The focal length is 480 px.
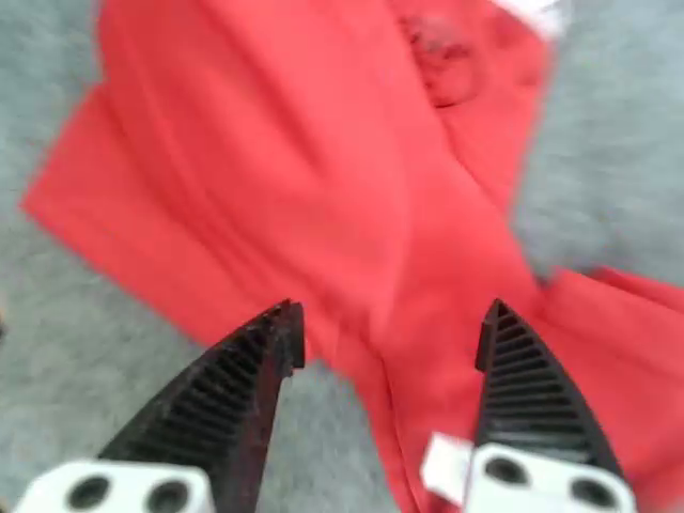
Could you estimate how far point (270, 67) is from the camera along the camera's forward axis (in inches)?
5.54

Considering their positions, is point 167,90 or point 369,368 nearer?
point 167,90

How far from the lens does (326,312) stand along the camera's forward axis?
0.17m

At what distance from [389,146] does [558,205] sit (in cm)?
6.2

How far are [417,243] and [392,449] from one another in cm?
8.7

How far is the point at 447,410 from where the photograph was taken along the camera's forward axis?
18.1 centimetres

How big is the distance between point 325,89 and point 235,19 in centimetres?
3.1

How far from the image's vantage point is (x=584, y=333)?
0.556ft

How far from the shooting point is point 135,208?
0.537ft

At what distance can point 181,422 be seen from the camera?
8.9cm

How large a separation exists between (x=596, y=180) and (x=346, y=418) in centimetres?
12.6

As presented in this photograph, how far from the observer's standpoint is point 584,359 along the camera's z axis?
6.56 inches

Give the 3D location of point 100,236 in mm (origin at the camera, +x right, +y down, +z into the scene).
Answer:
(-80, -5, 166)

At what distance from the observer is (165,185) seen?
6.27 inches

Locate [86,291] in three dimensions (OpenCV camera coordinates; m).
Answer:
(-0.089, 0.014, 0.173)

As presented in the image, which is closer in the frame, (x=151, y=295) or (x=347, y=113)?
(x=347, y=113)

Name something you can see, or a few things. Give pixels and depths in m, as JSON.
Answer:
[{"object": "red shirt", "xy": [268, 160], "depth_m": 0.152}]

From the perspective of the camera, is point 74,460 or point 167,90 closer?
point 167,90
